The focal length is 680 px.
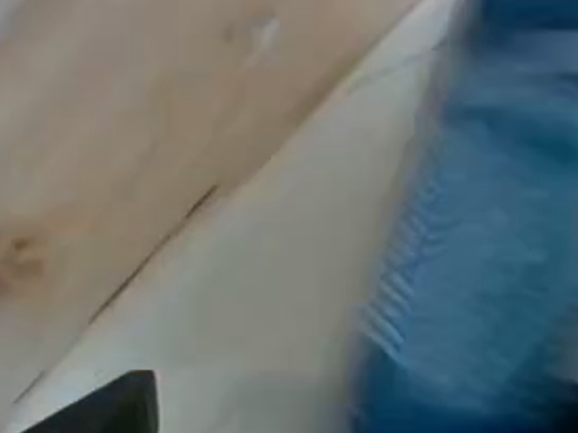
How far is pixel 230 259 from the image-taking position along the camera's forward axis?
4.74 inches

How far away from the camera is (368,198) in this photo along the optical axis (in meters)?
0.123

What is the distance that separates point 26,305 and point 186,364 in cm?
3.0

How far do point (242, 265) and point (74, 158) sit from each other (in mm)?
34

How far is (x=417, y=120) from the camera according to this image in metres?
0.121

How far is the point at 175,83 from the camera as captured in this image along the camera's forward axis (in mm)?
112

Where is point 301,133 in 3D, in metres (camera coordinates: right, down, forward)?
(0.002, -0.014, 0.117)

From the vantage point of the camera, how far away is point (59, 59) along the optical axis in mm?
110

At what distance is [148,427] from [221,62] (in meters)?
0.058

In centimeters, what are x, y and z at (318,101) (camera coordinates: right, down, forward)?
(0.5, -1.9, 11.6)

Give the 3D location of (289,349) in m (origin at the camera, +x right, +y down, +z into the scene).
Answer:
(0.000, 0.025, 0.126)

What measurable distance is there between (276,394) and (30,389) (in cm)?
4.6

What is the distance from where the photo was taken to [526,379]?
0.088 meters

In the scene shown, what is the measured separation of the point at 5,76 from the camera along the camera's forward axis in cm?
11.0

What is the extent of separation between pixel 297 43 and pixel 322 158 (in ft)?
0.063

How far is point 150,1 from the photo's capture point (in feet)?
0.358

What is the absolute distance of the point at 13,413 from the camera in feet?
0.409
